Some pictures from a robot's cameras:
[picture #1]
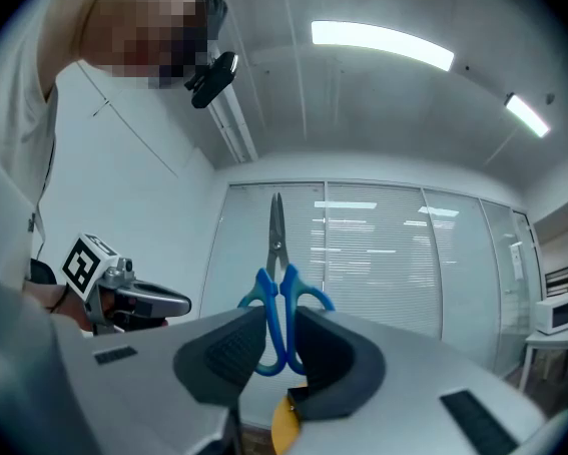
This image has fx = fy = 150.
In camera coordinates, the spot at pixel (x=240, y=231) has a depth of 1.4 meters.
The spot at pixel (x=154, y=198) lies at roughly 1.0 meters from the camera.
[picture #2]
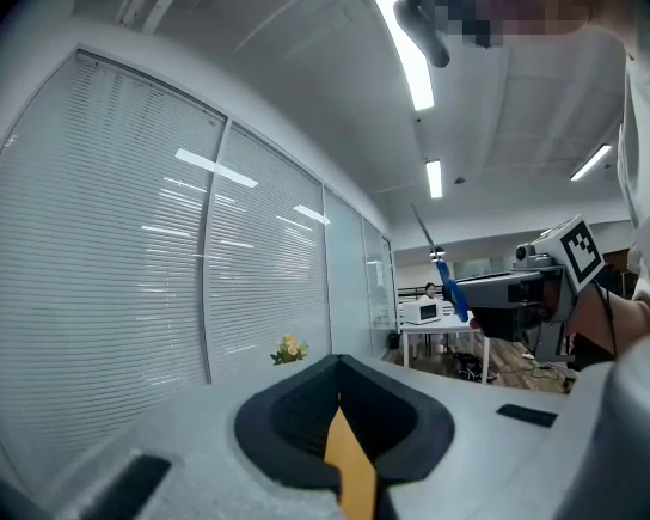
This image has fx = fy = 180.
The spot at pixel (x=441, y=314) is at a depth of 1.9 meters.
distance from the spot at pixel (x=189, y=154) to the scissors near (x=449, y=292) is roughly 1.2 meters
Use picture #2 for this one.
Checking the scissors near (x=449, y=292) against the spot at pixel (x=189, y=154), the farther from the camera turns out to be the spot at pixel (x=189, y=154).
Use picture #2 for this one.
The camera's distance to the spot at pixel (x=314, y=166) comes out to 1.7 meters.
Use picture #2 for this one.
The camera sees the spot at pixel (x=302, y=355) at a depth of 0.7 meters.
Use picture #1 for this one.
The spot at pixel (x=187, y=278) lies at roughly 1.2 meters from the camera.
